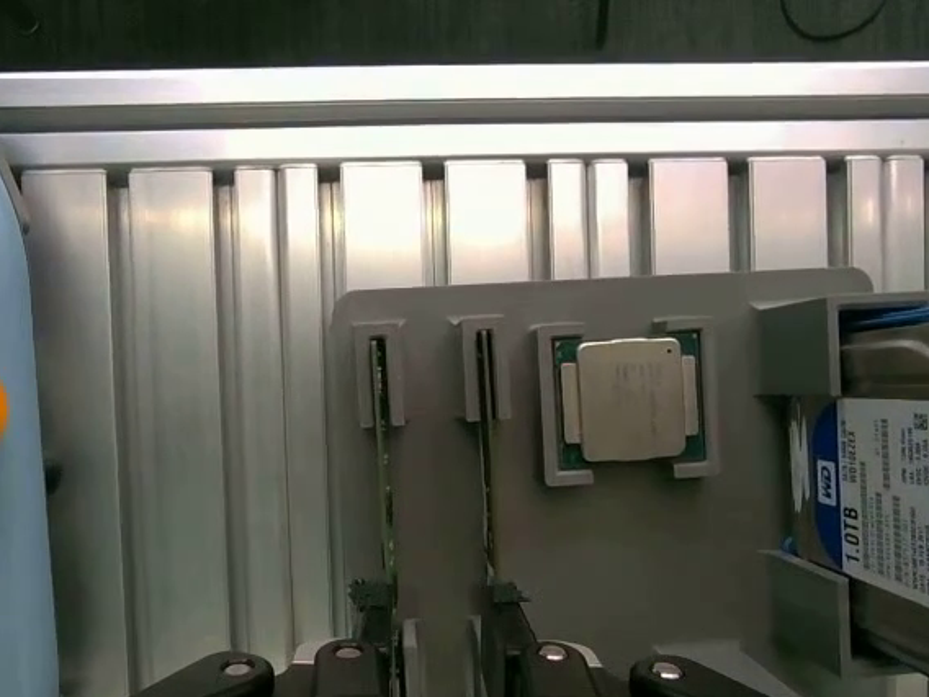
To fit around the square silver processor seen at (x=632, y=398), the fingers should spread 1.5 inches.
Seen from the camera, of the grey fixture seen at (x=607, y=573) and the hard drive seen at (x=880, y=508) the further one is the grey fixture.
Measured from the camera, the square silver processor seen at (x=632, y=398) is 9.0 inches away.
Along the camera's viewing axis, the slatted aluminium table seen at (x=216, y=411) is 9.7 inches out.
